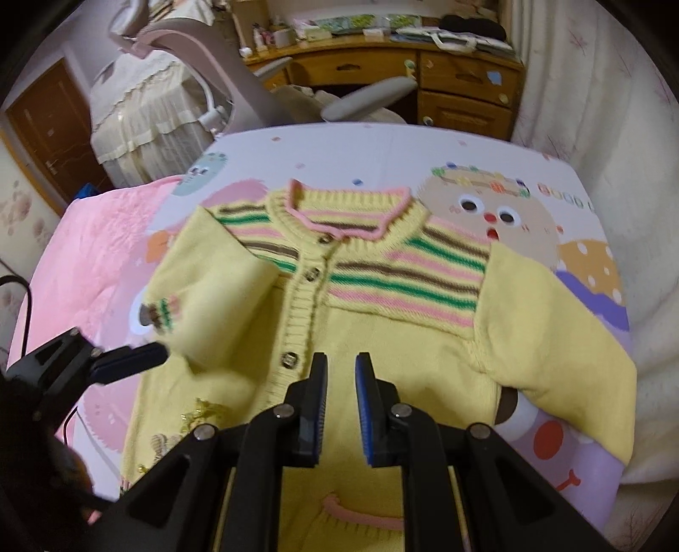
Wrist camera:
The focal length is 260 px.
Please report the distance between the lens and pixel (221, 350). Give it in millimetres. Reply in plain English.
It's about 181 mm away.
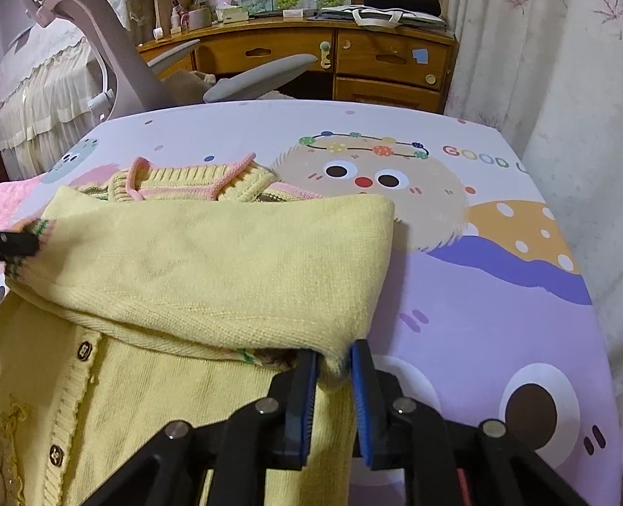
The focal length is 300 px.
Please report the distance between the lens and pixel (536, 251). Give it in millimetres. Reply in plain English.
It's about 190 mm away.
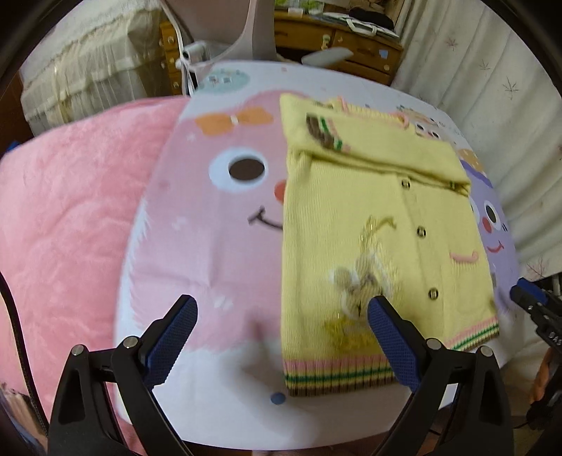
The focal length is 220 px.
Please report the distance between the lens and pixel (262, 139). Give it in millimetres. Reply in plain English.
It's about 273 mm away.
